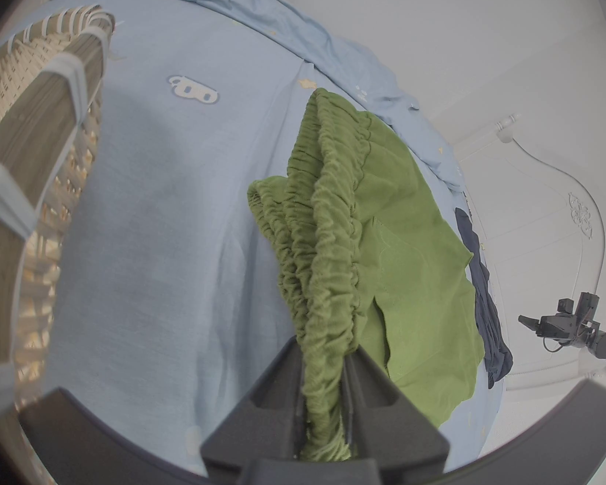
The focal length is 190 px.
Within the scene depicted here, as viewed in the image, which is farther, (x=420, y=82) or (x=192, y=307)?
(x=420, y=82)

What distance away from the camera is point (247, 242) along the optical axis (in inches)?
4.49

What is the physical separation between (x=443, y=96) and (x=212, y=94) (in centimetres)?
177.3

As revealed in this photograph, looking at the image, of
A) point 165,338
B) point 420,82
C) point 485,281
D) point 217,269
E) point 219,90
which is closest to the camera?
point 165,338

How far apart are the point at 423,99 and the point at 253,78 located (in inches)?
64.10

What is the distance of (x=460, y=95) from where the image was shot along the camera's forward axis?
955 mm

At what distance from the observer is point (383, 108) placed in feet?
1.219

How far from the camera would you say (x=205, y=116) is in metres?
0.128

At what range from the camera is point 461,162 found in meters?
0.895

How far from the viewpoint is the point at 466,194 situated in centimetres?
85.0

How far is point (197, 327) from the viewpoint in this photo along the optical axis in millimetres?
83

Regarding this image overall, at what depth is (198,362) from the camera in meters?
0.076

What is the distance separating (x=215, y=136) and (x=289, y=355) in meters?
0.150

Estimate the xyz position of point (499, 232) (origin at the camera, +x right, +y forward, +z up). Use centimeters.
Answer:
(97.1, 65.9, 4.4)

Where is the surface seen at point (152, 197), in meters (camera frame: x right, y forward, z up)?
(-0.086, 0.092, 0.025)

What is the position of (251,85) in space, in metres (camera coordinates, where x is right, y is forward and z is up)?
(-0.061, 0.170, 0.170)

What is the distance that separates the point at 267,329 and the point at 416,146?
1.942ft

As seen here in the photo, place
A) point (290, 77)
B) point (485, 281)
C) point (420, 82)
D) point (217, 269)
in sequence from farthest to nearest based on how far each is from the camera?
point (420, 82) > point (485, 281) > point (290, 77) > point (217, 269)

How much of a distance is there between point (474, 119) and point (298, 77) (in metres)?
1.521

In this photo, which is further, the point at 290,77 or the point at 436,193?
the point at 436,193

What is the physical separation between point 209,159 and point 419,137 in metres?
0.574

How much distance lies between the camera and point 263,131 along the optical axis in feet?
0.508

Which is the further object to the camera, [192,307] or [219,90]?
[219,90]
